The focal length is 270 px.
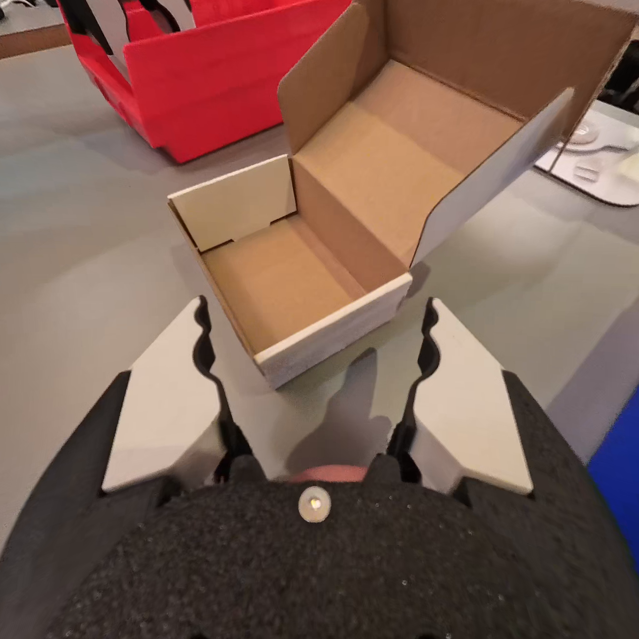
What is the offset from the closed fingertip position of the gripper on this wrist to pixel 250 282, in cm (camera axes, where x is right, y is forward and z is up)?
(-5.8, 7.4, 1.6)

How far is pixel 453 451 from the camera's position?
0.203ft

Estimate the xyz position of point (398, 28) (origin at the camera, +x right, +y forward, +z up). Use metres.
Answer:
(0.054, 0.183, 0.199)

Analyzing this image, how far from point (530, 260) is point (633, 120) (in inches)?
12.66

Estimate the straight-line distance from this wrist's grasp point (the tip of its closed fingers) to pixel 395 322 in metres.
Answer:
0.083

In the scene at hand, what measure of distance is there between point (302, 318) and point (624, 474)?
19.3 cm

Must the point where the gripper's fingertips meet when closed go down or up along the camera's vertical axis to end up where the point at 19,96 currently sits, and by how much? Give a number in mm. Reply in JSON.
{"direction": "up", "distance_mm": 311}

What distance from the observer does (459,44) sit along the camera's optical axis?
15.8 centimetres

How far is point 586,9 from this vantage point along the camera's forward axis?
0.371 feet

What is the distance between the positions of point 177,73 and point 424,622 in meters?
0.366

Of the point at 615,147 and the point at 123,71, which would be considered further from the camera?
the point at 615,147

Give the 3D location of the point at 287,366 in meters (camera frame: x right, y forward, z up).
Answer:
(-0.019, 0.162, -0.029)

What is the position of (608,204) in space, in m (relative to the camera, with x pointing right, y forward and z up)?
(0.292, 0.271, 0.116)

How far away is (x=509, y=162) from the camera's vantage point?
0.137 metres

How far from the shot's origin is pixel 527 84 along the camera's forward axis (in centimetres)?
14.3

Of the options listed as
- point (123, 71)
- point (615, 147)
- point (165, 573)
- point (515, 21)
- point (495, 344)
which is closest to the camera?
point (165, 573)

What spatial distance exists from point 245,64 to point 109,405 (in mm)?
345

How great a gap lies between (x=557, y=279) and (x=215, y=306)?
28.6 centimetres

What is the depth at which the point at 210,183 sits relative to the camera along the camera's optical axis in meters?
0.206

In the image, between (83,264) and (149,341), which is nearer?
(149,341)

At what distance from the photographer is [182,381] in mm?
80

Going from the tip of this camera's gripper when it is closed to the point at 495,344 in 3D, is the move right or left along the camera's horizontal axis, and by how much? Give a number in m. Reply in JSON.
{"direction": "right", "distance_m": 0.131}

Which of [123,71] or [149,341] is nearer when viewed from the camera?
[149,341]

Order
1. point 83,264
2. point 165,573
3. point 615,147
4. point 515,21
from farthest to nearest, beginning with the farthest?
point 615,147 → point 83,264 → point 515,21 → point 165,573

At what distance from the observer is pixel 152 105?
24.9cm

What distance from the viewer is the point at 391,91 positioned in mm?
195

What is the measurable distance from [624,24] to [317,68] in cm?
15.9
